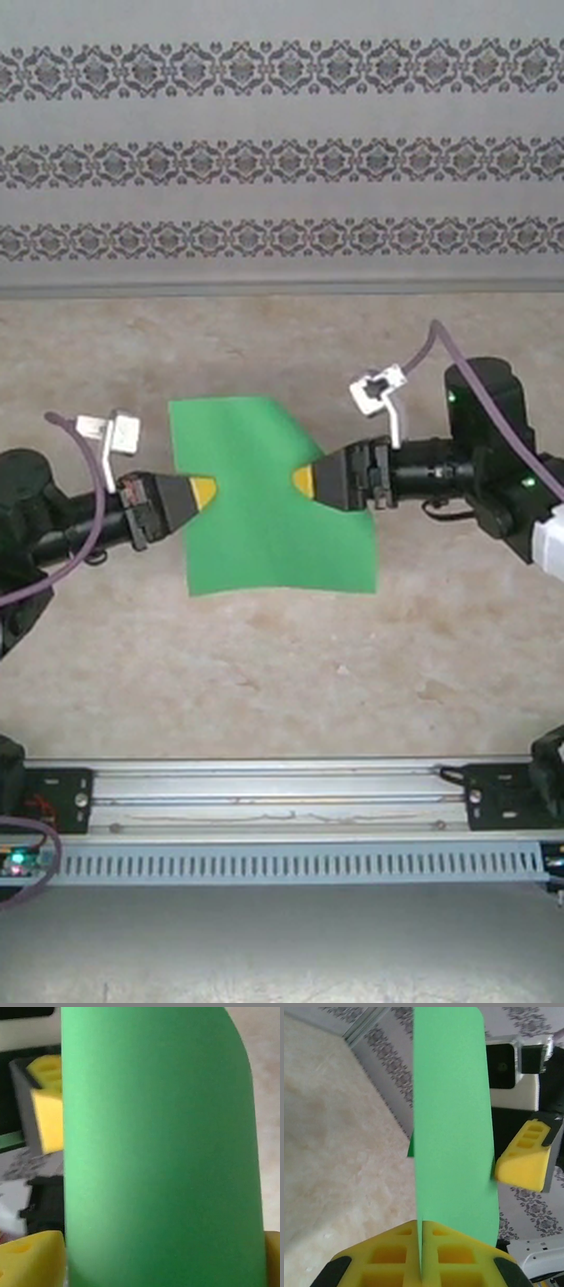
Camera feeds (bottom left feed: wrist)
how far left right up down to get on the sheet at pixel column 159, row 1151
left by 1 millimeter, up by 34 millimeters

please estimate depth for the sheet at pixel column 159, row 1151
75 millimeters

